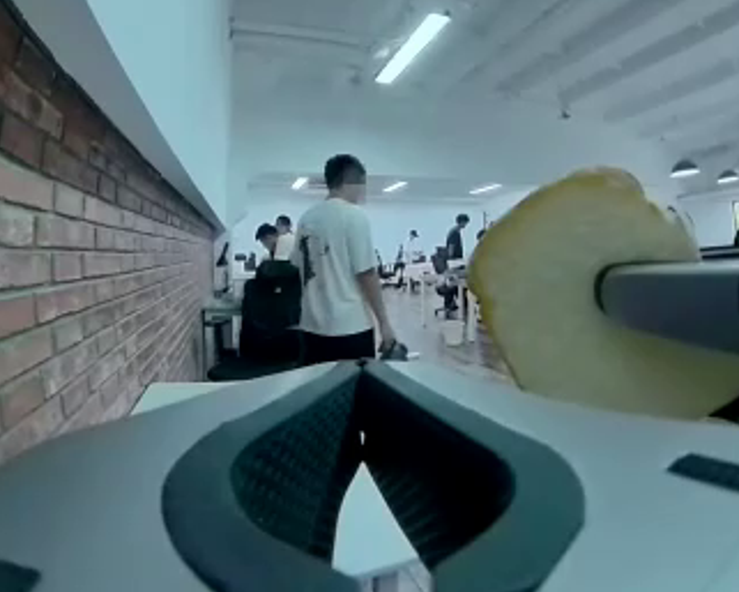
Seen from the camera, the spot at (51, 143) lies at a depth of 1.2 feet.
The spot at (631, 42) appears at a camera distance of 8.8 feet.
Measured from the camera, the spot at (134, 102) is 1.5 feet away.
The spot at (588, 56) lies at roughly 9.9 feet from the camera.
In this photo, of the spot at (146, 79) and the spot at (477, 208), the more distant one is the spot at (477, 208).
